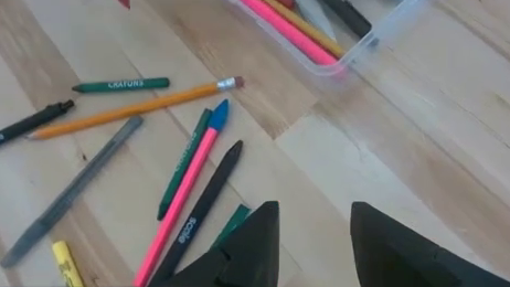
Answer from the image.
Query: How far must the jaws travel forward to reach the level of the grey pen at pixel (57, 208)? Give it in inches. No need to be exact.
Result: 6 inches or so.
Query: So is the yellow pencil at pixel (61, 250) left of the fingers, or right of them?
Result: From what I can see, left.
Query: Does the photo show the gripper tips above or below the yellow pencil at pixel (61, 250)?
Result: In the photo, the gripper tips are above the yellow pencil at pixel (61, 250).
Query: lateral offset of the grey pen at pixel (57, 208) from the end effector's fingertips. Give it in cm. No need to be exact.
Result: Probably 18 centimeters to the left.
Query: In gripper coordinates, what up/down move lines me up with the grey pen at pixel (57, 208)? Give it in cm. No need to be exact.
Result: Move the gripper 8 centimeters down.
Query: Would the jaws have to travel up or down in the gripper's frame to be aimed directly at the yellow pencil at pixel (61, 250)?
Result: It's down in the gripper's frame.
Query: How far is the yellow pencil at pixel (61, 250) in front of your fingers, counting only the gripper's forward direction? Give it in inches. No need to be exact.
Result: 5 inches ahead.
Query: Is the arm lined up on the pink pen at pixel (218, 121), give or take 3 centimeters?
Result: No
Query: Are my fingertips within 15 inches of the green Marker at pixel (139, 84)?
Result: Yes
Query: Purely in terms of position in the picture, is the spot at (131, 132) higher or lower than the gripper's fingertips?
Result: In the picture, the spot at (131, 132) appears higher than the gripper's fingertips.
